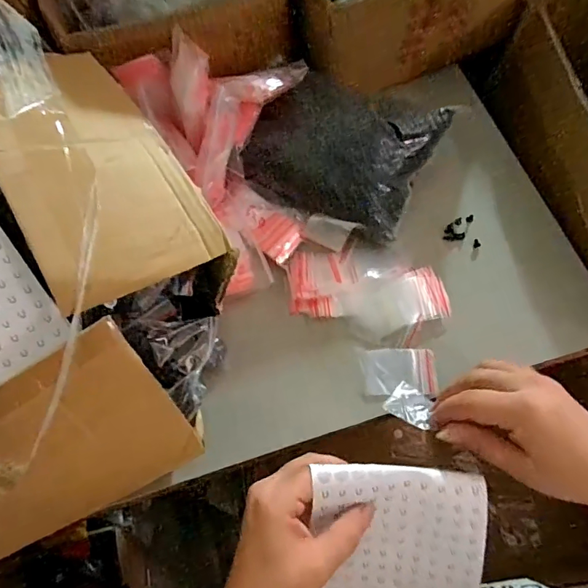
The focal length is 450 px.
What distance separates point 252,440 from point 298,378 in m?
0.068

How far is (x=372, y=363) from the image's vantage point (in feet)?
1.314

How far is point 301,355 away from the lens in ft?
1.381

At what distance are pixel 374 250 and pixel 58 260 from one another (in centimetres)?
27.6

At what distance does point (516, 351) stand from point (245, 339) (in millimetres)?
242

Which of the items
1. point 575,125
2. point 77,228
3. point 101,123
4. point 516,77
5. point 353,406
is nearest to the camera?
point 77,228

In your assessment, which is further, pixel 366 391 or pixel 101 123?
pixel 366 391

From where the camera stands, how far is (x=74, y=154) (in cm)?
31.5

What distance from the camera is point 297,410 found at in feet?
1.330

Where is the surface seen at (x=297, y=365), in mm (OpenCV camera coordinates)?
(3, 66, 420)

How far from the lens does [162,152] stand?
0.350 metres

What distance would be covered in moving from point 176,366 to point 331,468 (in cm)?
14.5

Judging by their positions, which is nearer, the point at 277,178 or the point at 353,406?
the point at 353,406

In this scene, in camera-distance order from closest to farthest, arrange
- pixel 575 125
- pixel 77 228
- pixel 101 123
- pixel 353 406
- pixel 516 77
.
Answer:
pixel 77 228 < pixel 101 123 < pixel 353 406 < pixel 575 125 < pixel 516 77

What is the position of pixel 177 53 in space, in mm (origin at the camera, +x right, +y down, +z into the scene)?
(-106, -218, 409)

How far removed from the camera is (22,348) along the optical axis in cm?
30.3

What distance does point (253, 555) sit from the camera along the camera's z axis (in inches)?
11.50

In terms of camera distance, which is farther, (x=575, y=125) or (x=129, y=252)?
(x=575, y=125)

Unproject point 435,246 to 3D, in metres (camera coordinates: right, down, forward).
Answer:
(0.140, -0.046, 0.444)

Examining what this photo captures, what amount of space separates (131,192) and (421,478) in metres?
0.290

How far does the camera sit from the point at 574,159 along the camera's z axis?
0.442 m

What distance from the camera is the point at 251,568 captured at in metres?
0.289

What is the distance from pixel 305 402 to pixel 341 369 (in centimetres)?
4.4
